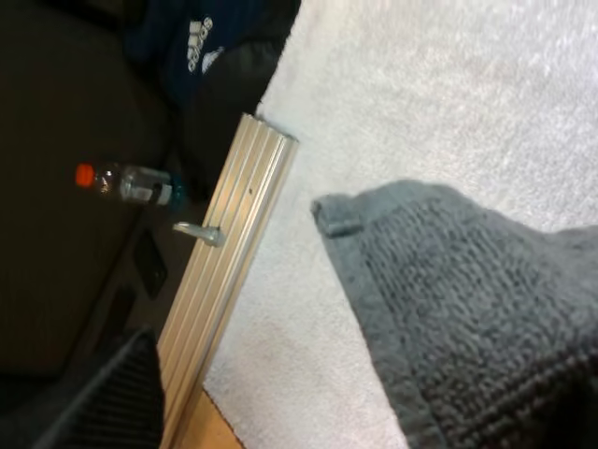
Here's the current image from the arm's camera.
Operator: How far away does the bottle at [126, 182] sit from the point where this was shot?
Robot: around 42.1 in
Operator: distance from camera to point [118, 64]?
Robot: around 42.0 in
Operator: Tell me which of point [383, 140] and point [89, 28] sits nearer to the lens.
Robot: point [383, 140]
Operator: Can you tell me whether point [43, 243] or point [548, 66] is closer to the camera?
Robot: point [548, 66]
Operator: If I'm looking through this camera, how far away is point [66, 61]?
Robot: around 40.0 in
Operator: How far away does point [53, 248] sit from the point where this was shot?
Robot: around 46.1 in
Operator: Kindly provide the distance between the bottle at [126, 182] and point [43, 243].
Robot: around 9.4 in
